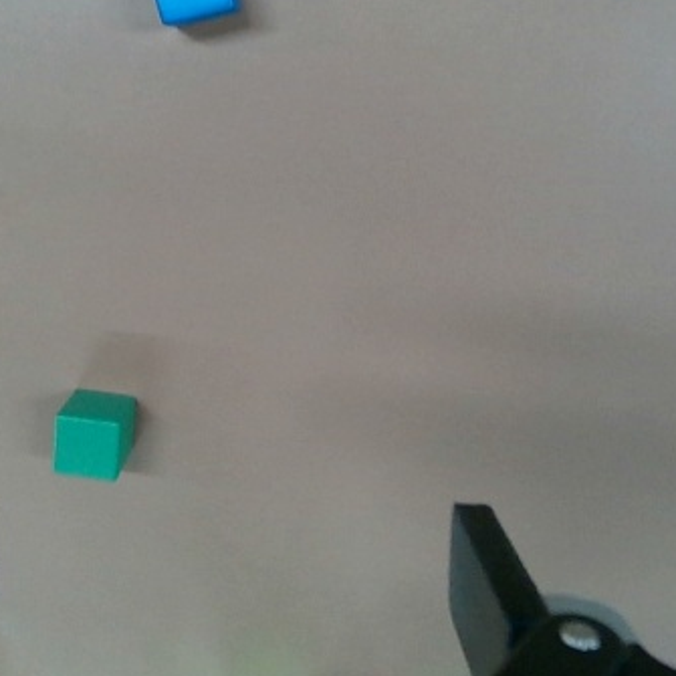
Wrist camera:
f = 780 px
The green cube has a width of 5.5 centimeters.
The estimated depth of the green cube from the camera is 55.2 centimeters.
